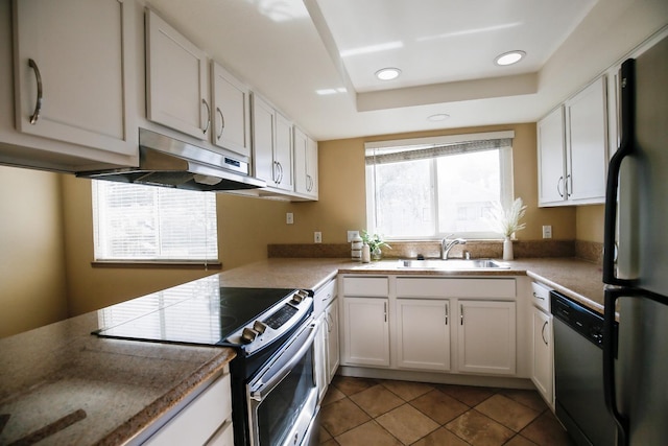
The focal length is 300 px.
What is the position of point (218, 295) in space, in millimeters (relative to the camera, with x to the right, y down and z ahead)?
(-617, 385, 1610)

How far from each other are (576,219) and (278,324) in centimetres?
274

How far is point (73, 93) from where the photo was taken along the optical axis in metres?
0.85

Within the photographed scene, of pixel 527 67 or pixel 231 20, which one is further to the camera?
pixel 527 67

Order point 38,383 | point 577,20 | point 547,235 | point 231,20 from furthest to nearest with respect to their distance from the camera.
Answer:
point 547,235, point 577,20, point 231,20, point 38,383

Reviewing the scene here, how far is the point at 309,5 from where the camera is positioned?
1.26 metres

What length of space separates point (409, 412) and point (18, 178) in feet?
14.3

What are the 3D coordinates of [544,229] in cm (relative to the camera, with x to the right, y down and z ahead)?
(187, 6, 267)

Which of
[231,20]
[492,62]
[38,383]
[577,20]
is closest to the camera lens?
[38,383]

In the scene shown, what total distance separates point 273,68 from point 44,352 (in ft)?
4.99

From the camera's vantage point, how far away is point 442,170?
9.51 feet

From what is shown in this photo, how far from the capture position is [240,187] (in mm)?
1878

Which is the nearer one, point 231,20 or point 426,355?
point 231,20

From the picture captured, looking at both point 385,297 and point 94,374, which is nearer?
point 94,374

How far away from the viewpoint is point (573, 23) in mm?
1581

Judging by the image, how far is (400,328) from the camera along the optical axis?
7.53ft

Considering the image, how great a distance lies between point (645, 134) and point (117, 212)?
4.26 meters

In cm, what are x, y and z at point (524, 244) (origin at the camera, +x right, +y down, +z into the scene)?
(170, 20, 268)

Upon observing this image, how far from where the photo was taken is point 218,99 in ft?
4.96

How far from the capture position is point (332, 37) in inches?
65.3

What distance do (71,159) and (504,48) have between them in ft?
7.30

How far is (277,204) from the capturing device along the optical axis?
3.10 meters

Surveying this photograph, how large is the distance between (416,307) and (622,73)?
5.80ft
